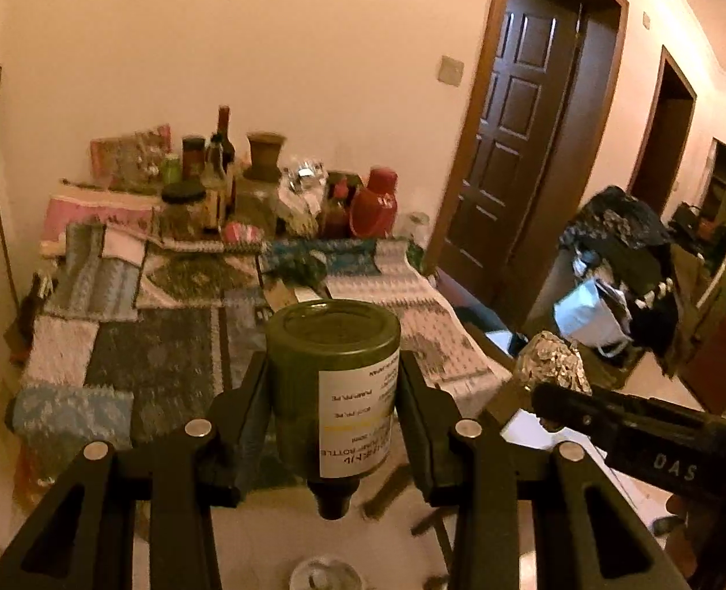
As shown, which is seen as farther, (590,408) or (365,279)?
(365,279)

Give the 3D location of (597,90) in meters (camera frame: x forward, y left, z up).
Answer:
(1.248, -1.197, 0.975)

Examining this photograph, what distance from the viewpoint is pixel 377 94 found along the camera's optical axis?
37.37 inches

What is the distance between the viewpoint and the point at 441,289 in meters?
2.259

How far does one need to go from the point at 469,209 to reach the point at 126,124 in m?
1.974

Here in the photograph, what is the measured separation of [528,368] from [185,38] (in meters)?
1.015

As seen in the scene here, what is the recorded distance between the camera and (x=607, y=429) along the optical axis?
114 mm

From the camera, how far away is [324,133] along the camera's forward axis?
38.41 inches

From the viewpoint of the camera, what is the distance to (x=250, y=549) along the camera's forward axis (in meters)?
0.812

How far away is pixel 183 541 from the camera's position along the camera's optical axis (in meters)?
0.043

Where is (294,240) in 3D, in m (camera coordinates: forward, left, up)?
(0.811, 0.159, 0.127)

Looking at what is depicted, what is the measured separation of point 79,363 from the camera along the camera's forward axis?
0.389 metres

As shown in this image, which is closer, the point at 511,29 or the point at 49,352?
the point at 49,352

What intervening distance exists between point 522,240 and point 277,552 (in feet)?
6.282

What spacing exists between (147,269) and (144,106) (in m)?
0.519

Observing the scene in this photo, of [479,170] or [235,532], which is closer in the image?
[235,532]

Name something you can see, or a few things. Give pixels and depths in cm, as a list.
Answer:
- dark panelled door (518, 132): 173.4 cm

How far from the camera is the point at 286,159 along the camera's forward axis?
983mm
